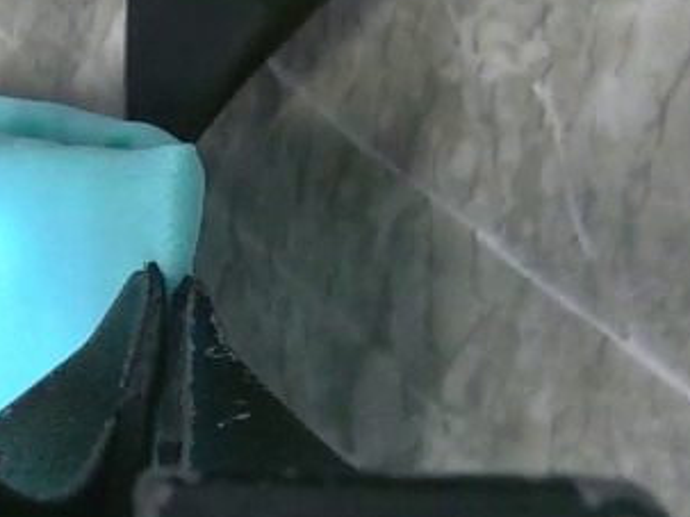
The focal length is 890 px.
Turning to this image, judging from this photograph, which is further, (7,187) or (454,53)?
(454,53)

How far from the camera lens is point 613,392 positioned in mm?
228

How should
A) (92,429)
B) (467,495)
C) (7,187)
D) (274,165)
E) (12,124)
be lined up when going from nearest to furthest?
1. (467,495)
2. (92,429)
3. (7,187)
4. (12,124)
5. (274,165)

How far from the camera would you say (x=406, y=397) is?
0.237 metres

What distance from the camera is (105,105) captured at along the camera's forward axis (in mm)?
257

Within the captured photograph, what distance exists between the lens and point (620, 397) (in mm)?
227

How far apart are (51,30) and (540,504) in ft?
0.850

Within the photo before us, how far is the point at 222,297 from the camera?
0.247 m

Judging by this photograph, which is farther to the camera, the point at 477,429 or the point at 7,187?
the point at 477,429

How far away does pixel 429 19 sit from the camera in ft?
0.789

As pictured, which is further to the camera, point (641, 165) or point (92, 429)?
point (641, 165)

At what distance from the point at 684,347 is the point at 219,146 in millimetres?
128

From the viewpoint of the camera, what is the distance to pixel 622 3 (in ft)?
0.760

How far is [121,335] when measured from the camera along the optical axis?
0.109m

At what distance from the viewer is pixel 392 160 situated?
24.0 cm

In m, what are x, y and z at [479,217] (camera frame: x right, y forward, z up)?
(0.034, 0.236, 0.011)

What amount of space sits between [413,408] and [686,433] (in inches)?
2.48

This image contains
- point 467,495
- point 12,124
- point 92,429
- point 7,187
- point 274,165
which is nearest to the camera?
point 467,495

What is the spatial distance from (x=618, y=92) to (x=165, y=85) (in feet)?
0.370

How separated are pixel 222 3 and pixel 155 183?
5.3cm

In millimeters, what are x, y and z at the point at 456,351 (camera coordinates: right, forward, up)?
(27, 235, -23)

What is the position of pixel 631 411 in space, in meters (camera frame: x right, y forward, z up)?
(0.067, 0.227, -0.036)

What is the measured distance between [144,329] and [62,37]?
0.177 m
